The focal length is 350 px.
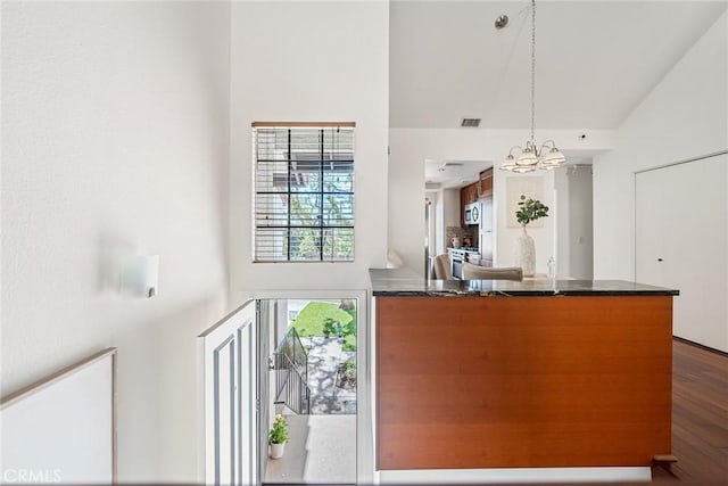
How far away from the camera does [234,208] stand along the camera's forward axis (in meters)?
2.86

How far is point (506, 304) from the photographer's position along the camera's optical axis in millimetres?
1690

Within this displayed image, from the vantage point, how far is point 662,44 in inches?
156

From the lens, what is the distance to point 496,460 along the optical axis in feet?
5.55

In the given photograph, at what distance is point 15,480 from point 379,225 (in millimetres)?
2326

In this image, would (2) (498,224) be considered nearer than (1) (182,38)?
No

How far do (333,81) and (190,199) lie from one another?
1.50m

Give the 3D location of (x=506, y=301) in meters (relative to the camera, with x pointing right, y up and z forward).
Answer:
(0.69, -0.28, 1.69)

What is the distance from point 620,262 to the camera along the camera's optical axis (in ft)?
16.5

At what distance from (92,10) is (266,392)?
11.0ft

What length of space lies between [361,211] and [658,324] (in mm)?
1966

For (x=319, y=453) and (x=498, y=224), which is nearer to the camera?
(x=319, y=453)

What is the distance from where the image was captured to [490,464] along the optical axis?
1.69 metres

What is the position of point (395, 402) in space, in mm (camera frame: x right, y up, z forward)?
(150, -765, 1685)

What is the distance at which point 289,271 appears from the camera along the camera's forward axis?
2889 mm

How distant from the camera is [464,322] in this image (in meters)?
1.69

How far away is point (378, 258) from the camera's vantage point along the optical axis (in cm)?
286

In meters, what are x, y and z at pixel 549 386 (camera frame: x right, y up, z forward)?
(0.90, -0.69, 1.69)

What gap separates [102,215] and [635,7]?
5.00 m

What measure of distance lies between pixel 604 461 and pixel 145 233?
2427 millimetres

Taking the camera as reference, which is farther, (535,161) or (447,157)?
(447,157)

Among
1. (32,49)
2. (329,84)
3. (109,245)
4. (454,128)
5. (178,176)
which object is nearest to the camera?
(32,49)

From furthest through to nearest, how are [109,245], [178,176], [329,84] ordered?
[329,84] > [178,176] > [109,245]
